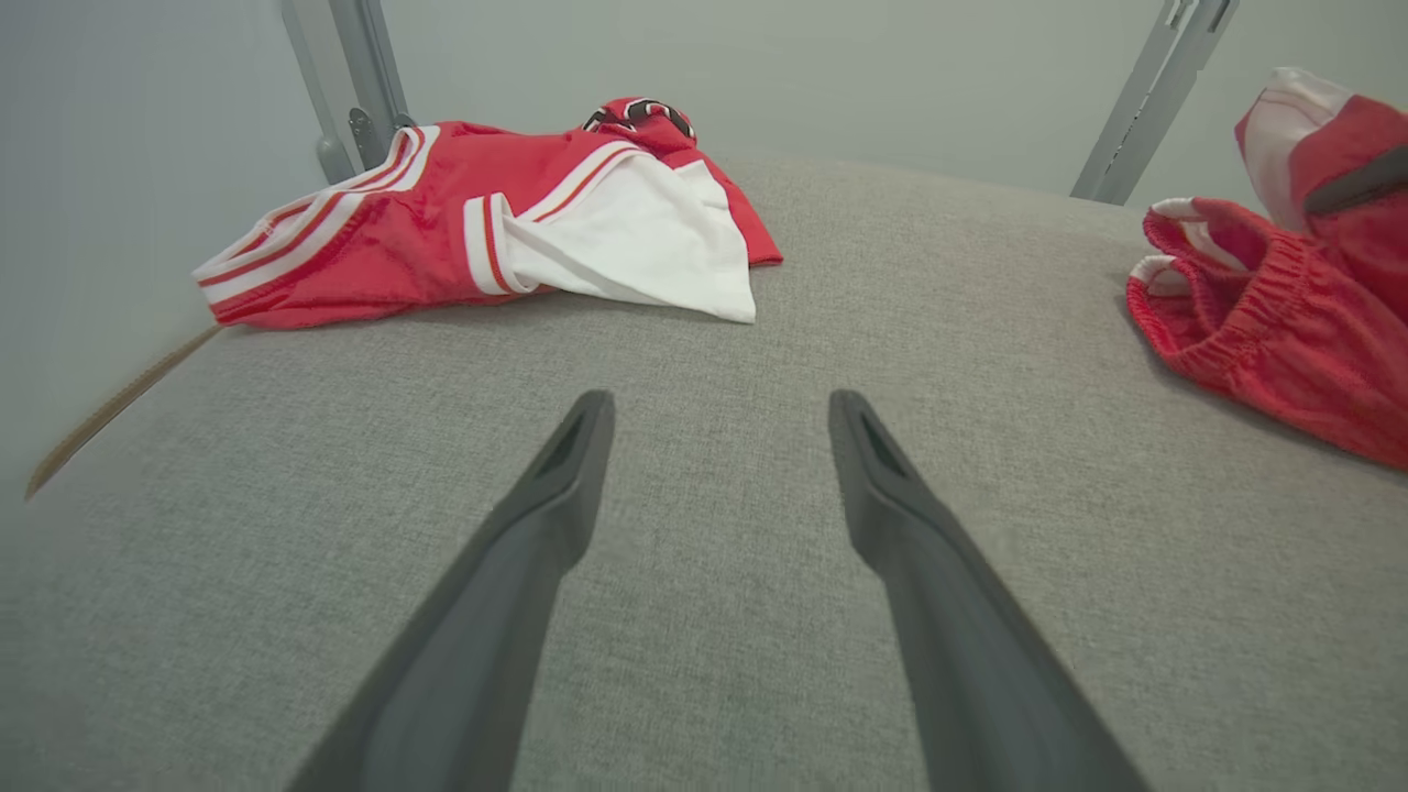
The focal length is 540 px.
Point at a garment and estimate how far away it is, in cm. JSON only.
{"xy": [496, 216], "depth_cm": 22.9}
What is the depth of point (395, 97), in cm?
78.7
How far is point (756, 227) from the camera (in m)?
0.30
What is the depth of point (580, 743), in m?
0.15
